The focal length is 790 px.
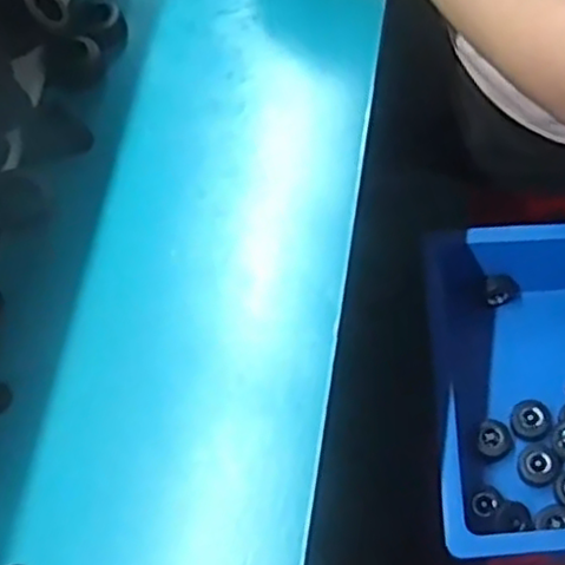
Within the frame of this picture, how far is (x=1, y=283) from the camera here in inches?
22.53

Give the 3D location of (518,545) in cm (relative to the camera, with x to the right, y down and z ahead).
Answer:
(18.7, 21.0, 59.2)

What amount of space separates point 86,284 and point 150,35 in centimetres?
22.0

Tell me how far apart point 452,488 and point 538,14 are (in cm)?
35.7

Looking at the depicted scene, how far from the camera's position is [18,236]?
1.923 feet

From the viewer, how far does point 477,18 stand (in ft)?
1.877

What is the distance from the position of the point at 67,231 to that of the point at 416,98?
12.30 inches

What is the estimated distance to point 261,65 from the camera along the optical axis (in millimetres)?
659

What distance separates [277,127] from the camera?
0.637 m

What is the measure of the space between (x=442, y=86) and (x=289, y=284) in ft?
0.906

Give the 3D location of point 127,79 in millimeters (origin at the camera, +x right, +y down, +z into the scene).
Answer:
(-110, -147, 653)

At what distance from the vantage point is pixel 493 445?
0.717m

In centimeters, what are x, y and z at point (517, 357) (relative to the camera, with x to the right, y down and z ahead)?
(23.7, 7.6, 77.4)

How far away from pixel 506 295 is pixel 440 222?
119mm

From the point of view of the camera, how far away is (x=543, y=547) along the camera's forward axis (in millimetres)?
587

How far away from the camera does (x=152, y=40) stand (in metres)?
0.674

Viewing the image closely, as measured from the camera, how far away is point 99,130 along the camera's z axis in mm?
632

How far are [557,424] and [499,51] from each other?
0.346 metres
